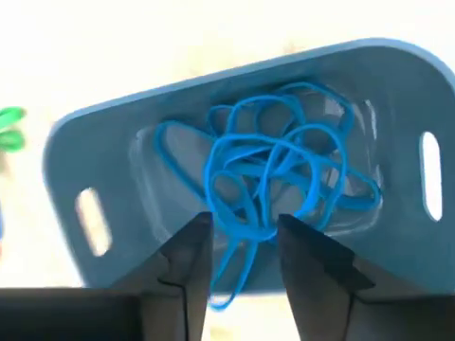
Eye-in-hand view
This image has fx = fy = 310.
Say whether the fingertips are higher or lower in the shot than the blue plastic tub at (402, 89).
lower
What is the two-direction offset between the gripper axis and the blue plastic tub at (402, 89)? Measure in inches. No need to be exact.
2 inches to the right, then 2 inches up
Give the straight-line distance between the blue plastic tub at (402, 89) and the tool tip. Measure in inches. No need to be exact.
approx 3 inches
